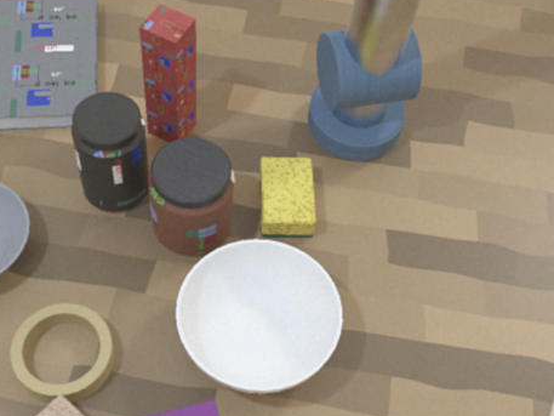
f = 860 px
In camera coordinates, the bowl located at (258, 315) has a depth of 35.5 inches.
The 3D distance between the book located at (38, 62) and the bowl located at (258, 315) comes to 16.7 inches.
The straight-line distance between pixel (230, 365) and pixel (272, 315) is 2.8 inches.
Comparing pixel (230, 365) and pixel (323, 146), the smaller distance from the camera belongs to pixel (230, 365).
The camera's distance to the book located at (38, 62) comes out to 41.2 inches.
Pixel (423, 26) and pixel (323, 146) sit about 10.4 inches from each other.
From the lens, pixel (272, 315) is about 35.6 inches away.
